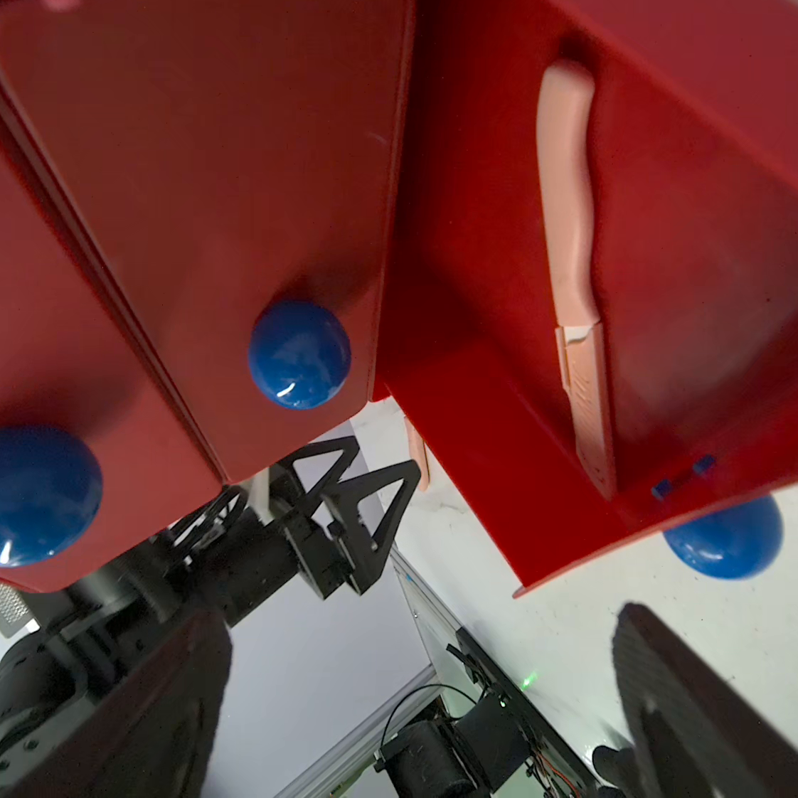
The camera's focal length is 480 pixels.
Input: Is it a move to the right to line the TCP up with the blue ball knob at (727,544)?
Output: yes
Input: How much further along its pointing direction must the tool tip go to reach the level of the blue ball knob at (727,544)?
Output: The axial distance from the jaws to the blue ball knob at (727,544) is 3.3 cm.
